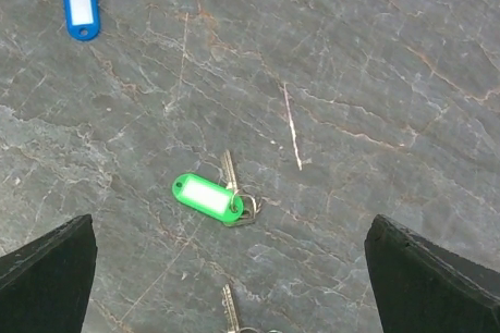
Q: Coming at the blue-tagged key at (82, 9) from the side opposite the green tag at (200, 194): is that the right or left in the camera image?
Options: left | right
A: left
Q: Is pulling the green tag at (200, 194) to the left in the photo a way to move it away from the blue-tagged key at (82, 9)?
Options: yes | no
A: no
